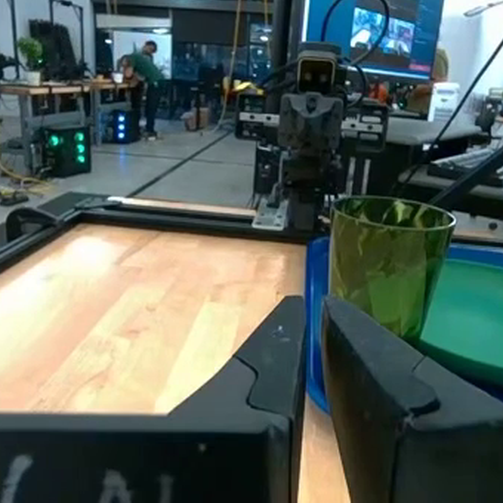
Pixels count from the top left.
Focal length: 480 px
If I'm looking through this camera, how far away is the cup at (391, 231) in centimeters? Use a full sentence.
The distance between the lens and the cup at (391, 231) is 31.5 centimetres.
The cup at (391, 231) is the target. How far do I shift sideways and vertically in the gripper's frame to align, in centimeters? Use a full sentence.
The in-plane displacement from the gripper axis to the cup at (391, 231) amounts to 7.2 centimetres to the right and 4.6 centimetres down.
